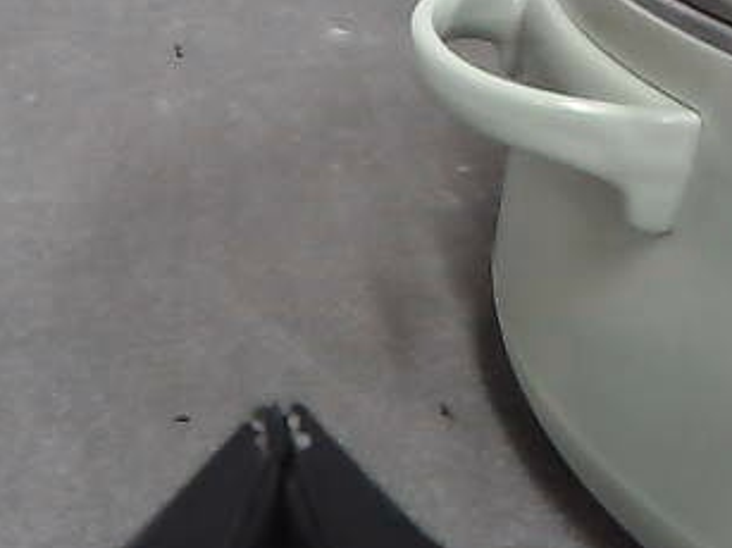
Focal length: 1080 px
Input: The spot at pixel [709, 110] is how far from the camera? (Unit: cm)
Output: ~19.5 centimetres
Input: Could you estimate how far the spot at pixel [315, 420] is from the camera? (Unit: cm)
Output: ~30.9 centimetres
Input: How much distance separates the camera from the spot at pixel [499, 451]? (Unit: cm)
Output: ~30.2 centimetres
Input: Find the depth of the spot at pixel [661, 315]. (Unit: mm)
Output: ~220 millimetres
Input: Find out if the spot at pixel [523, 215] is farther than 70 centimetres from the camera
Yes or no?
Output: no
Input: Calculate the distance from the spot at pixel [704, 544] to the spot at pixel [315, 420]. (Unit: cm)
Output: ~11.5 centimetres
